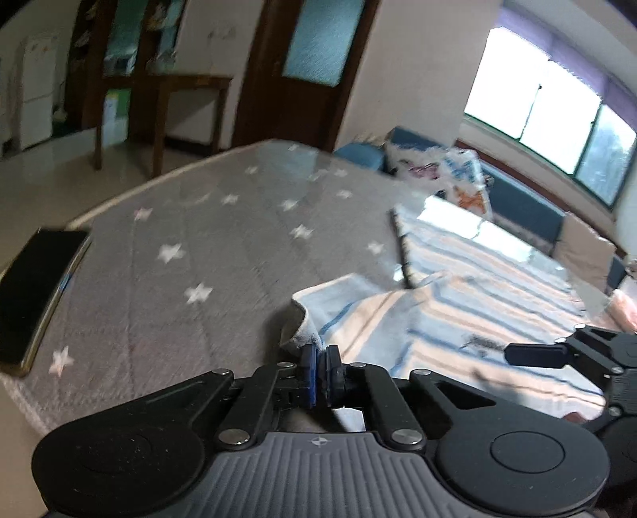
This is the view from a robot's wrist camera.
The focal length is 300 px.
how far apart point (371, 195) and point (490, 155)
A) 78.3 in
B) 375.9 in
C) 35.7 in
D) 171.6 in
A)

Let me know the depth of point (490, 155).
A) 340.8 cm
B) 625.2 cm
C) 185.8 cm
C)

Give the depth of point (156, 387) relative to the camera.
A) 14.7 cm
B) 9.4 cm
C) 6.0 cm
A)

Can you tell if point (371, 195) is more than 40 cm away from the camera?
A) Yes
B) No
A)

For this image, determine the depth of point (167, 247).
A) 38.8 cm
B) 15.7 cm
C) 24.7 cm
C)

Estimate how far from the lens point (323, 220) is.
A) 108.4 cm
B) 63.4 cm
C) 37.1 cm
C)

